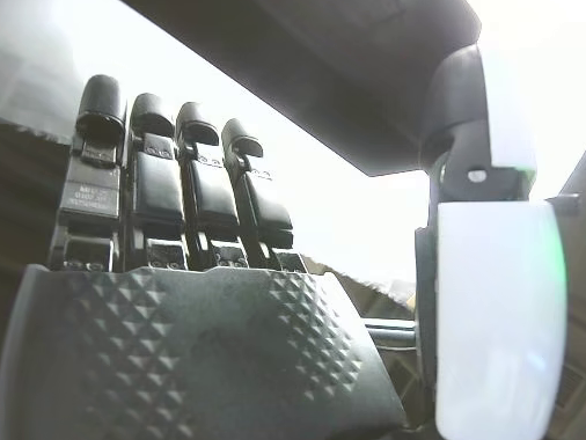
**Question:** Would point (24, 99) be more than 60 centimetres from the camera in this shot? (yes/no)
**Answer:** No

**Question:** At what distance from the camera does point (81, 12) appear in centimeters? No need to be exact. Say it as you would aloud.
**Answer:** Thirty-six centimetres

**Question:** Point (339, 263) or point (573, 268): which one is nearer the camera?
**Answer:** Point (339, 263)

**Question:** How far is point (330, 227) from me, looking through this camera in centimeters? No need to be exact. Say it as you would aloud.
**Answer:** Fifty-three centimetres

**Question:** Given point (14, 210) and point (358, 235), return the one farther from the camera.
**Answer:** Point (14, 210)

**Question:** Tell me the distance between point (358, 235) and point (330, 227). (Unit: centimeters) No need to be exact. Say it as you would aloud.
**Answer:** Four centimetres

